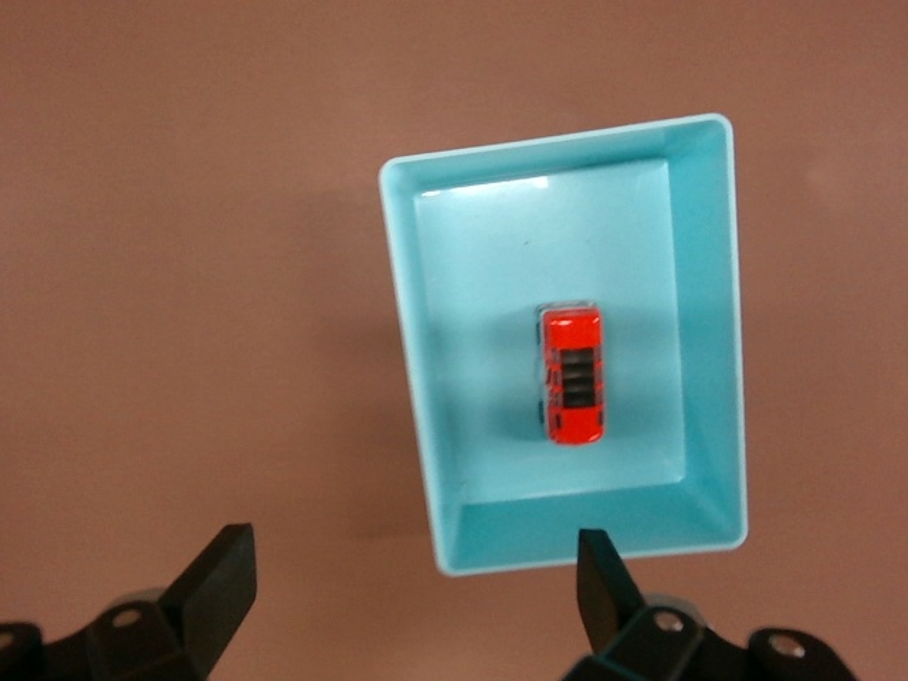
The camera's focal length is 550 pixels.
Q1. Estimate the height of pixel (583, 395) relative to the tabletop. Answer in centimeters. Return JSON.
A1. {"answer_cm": 6.3}

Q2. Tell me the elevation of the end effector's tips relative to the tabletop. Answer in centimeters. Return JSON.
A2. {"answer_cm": 34.4}

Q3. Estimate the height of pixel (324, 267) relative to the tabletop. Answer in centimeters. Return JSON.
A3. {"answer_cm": 0.0}

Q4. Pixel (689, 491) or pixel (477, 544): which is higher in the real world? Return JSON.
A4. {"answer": "pixel (477, 544)"}

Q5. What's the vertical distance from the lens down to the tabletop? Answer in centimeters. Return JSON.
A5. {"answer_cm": 49.5}

